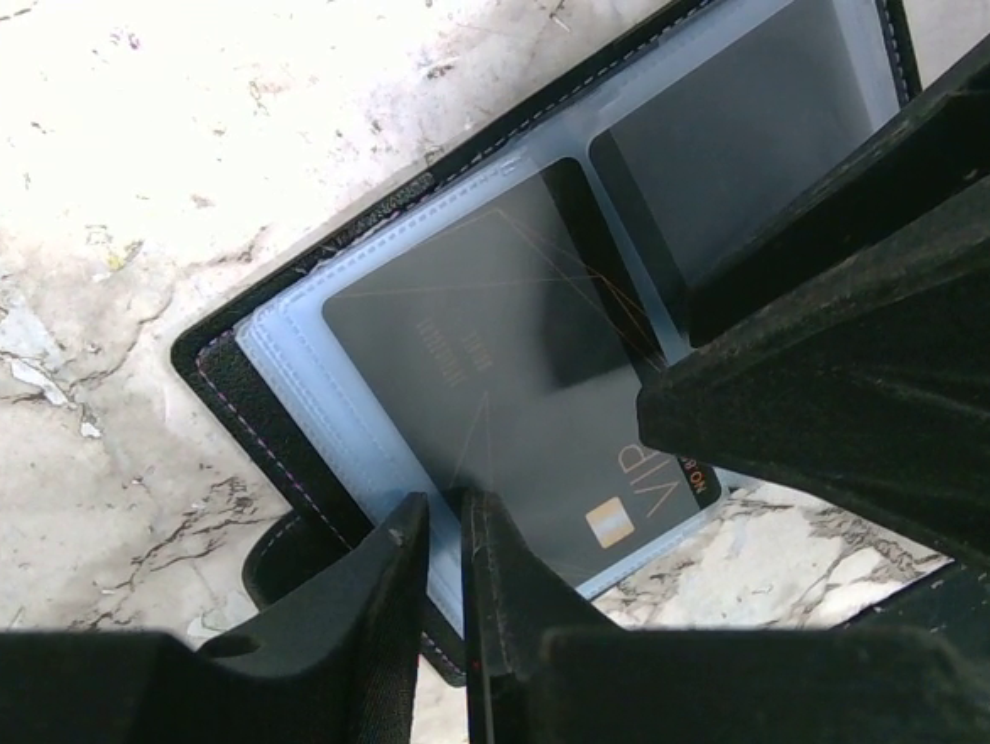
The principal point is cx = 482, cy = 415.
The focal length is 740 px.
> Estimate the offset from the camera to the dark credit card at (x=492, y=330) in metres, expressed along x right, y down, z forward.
0.002, -0.016, 0.140
